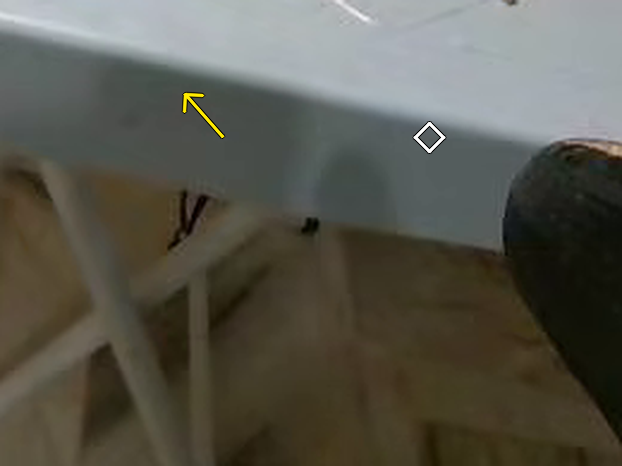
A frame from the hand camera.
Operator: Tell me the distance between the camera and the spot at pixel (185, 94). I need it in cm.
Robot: 23.2cm
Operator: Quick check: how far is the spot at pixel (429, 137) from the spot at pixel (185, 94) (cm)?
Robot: 6.2cm
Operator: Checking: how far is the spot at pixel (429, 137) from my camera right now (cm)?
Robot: 24.8cm
